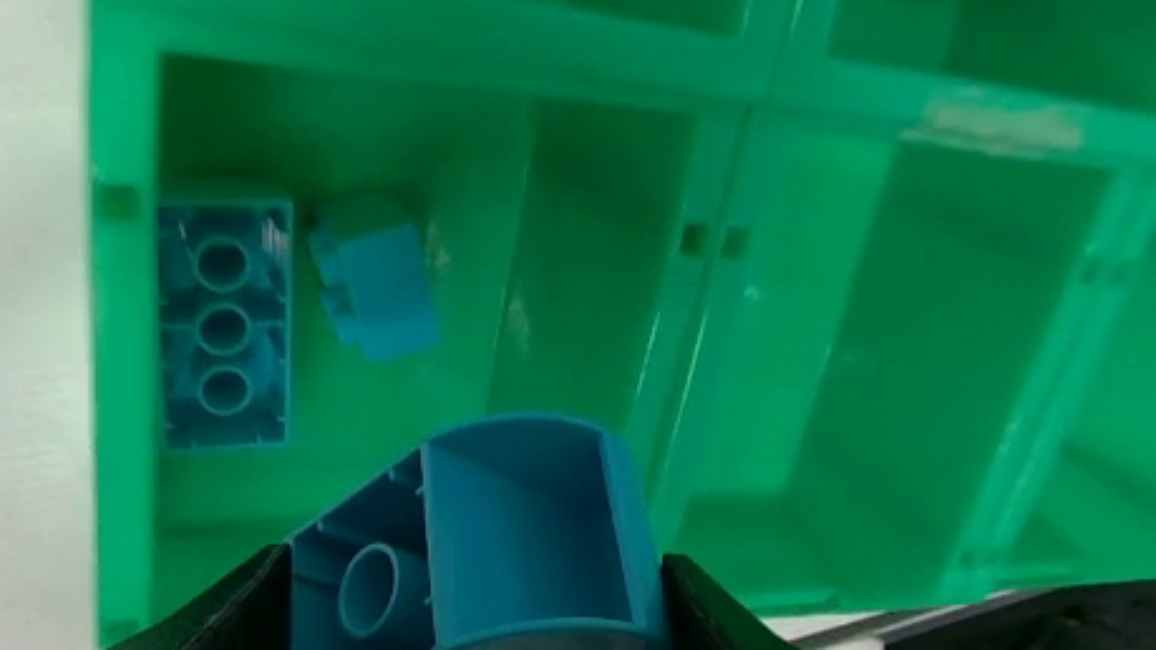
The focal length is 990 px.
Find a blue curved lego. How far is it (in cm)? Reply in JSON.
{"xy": [361, 240], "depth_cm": 22.9}
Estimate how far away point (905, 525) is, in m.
0.306
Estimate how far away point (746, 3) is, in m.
0.177
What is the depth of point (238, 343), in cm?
23.8
